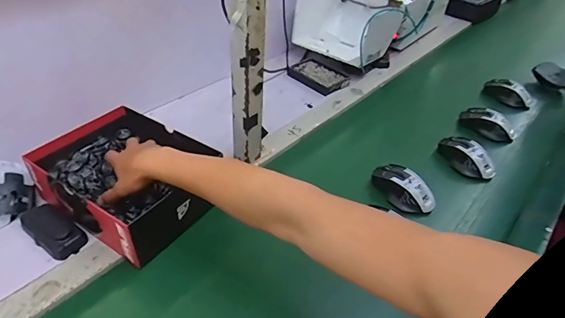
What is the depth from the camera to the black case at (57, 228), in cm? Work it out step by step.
Opposite edges: (29, 209), (76, 253)
True size across the line of sight ≈ 9.6 cm
Size in the image = √((76 − 29)² + (253 − 209)²) = 64 px
Focal length ≈ 390 px
Distance from the camera = focal length × true size / size in the image = 390 × 9.6 / 64 = 58.5 cm
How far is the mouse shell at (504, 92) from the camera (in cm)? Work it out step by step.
Opposite edges: (486, 82), (531, 104)
True size across the line of sight ≈ 12.8 cm
Size in the image = √((531 − 486)² + (104 − 82)²) = 50 px
Distance from the camera = focal length × true size / size in the image = 390 × 12.8 / 50 = 99.8 cm
